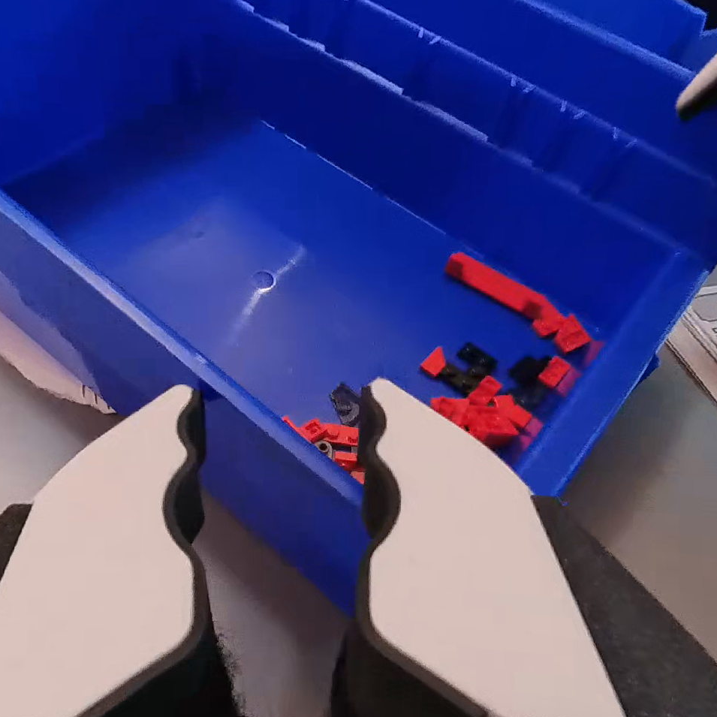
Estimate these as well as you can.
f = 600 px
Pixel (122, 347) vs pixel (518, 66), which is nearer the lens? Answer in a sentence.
Of pixel (122, 347) and pixel (518, 66), the lower depth value goes to pixel (122, 347).
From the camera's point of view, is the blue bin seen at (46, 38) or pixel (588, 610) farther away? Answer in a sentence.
Of pixel (588, 610) and the blue bin seen at (46, 38), the more remote from the camera is the blue bin seen at (46, 38).
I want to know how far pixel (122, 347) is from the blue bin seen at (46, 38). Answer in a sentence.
Taking depth into account, pixel (122, 347) and the blue bin seen at (46, 38) are 19.9 cm apart.
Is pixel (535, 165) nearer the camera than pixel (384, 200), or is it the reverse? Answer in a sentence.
Looking at pixel (535, 165) and pixel (384, 200), the camera sits closer to pixel (535, 165).
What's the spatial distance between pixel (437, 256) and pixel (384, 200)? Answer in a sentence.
The distance of pixel (437, 256) from pixel (384, 200) is about 4.5 cm.
